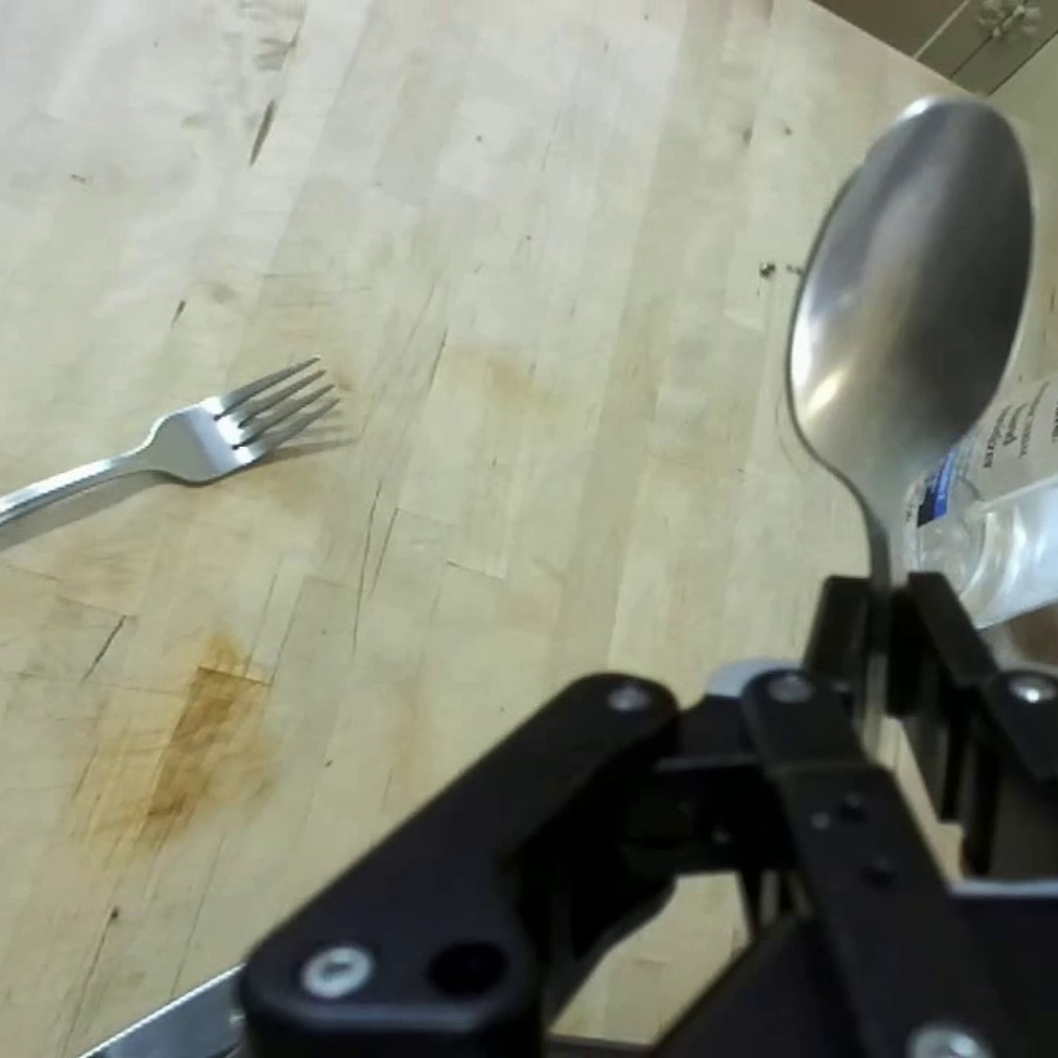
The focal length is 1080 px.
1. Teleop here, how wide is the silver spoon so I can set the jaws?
Roughly 3.4 cm.
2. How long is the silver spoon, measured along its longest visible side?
Roughly 5.7 cm.
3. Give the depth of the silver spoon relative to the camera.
Roughly 15.7 cm.
